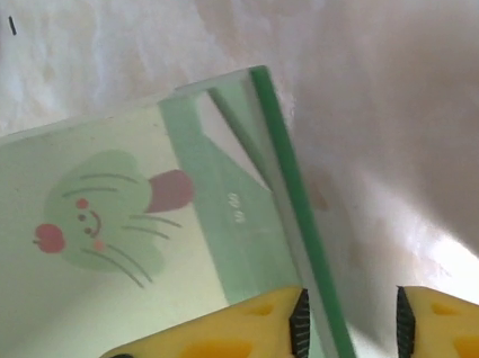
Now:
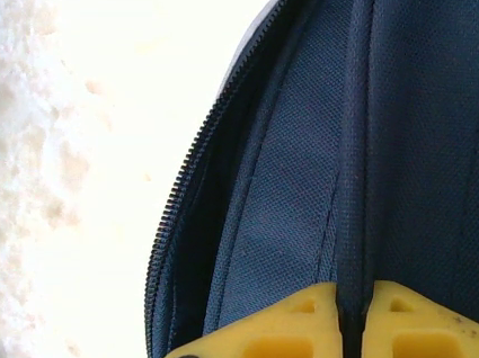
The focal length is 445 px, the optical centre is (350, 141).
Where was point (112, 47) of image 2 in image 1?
out of view
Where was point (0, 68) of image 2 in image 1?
out of view
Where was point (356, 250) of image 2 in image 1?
moved
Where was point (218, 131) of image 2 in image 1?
out of view
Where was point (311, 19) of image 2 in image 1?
out of view
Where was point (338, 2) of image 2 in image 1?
out of view
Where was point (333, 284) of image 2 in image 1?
on the gripper
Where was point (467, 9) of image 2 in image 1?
out of view
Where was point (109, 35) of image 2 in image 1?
out of view
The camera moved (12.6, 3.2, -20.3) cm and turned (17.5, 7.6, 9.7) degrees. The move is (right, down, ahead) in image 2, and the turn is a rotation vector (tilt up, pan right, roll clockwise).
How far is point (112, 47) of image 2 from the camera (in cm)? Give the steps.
In image 1: out of view, so can't triangulate
Estimated depth: about 33.9 cm
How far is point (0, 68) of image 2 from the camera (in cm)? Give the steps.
In image 1: out of view, so can't triangulate
Estimated depth: about 41.0 cm
